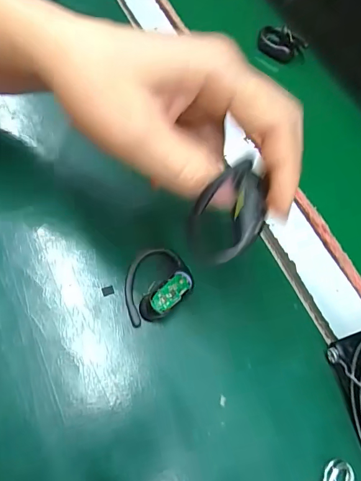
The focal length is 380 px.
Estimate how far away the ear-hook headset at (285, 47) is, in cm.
36.0
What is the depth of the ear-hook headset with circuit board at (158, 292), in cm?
22.9
